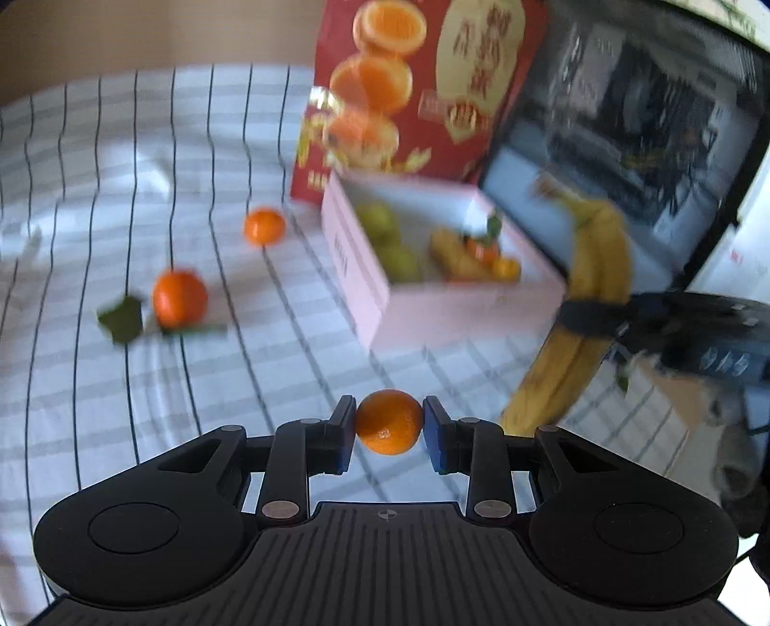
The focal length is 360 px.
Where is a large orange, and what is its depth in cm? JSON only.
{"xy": [389, 418], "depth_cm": 12.8}
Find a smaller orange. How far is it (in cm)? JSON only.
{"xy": [265, 225], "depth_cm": 33.0}
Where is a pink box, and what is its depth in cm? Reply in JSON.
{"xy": [434, 311], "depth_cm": 27.7}
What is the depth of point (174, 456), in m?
0.071
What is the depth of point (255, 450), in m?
0.085
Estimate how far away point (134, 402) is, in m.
0.202
